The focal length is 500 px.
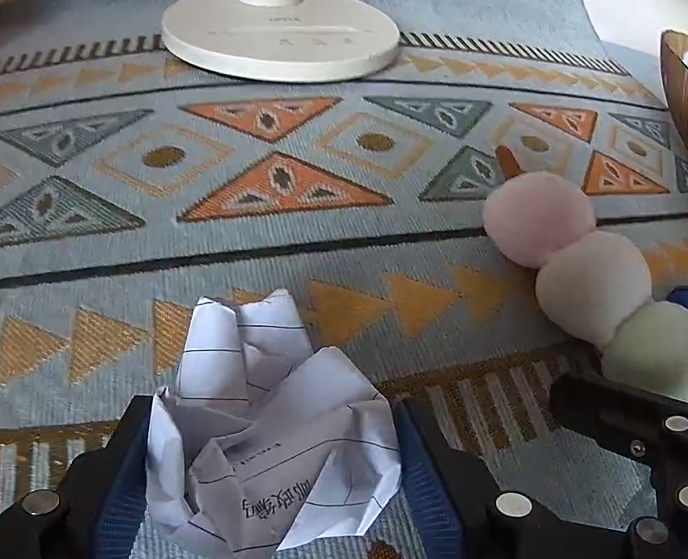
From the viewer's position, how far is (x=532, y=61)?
0.358 meters

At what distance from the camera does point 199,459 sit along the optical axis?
88 mm

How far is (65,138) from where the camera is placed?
0.204 metres

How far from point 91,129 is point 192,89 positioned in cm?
6.1

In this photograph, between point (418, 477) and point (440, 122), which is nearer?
point (418, 477)

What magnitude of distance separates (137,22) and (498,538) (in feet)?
1.214

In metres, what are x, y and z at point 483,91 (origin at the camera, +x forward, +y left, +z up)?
(0.298, -0.093, 0.120)

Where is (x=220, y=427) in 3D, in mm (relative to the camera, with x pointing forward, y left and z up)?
(96, 25, -30)

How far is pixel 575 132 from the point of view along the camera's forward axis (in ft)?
0.941

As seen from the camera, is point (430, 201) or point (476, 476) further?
point (430, 201)

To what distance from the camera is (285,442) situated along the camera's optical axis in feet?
0.323

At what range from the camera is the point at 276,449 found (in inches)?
3.80

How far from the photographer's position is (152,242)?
0.557 feet

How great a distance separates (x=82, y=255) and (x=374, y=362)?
4.27 inches

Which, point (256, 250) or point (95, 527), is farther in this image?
point (256, 250)

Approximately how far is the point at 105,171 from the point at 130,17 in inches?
7.85

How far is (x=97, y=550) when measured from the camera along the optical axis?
0.061 metres
